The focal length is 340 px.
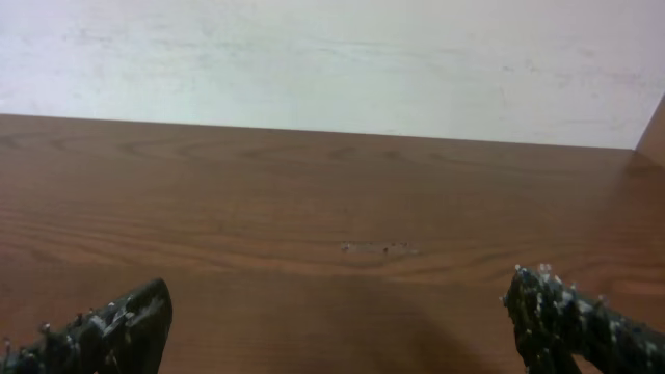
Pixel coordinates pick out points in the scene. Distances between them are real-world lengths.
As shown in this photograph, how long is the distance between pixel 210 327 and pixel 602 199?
523mm

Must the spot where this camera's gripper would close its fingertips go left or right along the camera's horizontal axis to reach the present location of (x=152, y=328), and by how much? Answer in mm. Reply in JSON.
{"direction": "left", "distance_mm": 46}

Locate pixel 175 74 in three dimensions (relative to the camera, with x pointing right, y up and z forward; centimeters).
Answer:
(-26.3, 19.0, 57.3)

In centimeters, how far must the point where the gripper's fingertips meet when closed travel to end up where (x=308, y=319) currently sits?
20.4

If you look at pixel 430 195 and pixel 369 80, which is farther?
pixel 369 80

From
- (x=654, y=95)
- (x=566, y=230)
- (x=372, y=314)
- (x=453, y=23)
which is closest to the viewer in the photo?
(x=372, y=314)

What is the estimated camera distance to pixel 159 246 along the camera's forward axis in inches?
13.60

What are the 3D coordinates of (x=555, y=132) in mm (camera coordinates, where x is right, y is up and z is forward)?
(407, 95, 601)

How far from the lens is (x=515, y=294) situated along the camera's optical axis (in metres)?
0.084

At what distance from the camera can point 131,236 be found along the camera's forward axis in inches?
14.04

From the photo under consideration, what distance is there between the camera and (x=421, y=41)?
1.757ft

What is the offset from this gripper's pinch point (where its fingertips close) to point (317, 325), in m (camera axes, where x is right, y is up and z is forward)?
(-0.010, -0.081, 0.183)

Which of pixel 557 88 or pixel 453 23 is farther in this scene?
pixel 557 88

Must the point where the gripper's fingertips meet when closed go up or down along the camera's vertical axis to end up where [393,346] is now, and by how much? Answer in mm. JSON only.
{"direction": "down", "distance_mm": 93}

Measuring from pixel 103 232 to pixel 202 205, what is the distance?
10.5 cm

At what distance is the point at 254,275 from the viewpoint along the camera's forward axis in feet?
1.048

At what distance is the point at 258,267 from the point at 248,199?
0.387ft

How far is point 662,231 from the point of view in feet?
1.351

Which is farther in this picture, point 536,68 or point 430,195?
point 536,68

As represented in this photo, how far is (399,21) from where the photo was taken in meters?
0.523

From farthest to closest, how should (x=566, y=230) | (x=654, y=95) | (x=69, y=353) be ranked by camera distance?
(x=654, y=95) > (x=566, y=230) > (x=69, y=353)

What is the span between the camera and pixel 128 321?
7.9 centimetres

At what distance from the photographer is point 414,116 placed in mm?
597

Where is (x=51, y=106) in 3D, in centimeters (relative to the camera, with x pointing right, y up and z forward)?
(-50.6, 14.4, 60.8)

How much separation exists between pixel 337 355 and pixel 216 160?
349 millimetres

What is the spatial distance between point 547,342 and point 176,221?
0.380 metres

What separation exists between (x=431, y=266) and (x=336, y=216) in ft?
0.406
